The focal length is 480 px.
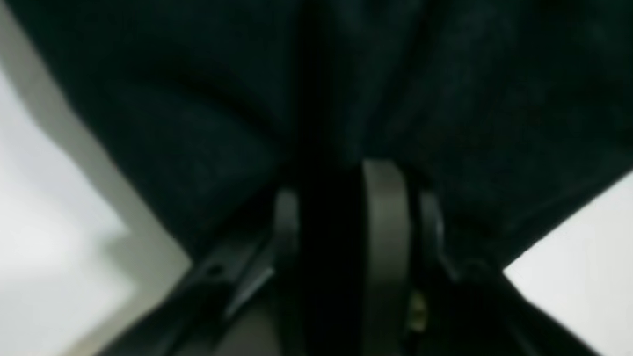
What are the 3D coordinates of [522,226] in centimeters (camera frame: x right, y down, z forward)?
(5.7, 1.3, 12.6)

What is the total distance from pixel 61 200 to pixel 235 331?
5.3 cm

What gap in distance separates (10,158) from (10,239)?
17 millimetres

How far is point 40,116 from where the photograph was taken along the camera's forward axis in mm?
100

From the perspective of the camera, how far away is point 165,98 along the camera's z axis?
106 millimetres

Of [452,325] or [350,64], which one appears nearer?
[452,325]

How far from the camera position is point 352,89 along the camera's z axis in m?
0.114

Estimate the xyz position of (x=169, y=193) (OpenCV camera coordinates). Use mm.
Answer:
(-30, 4, 102)

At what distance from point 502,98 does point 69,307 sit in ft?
0.386

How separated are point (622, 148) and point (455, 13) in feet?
0.227

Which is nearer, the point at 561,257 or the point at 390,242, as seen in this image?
the point at 390,242

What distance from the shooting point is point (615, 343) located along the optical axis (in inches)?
5.47

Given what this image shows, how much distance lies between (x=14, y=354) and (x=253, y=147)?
6.7cm

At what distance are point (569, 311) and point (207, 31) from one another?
0.415 feet

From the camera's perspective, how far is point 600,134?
0.141m

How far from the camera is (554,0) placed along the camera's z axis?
0.143 m

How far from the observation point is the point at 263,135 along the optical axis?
0.363 feet

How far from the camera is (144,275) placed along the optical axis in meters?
0.106

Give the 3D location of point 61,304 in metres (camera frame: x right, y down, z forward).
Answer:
(-0.054, 0.027, 0.104)

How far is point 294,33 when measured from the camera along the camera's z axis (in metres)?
0.112
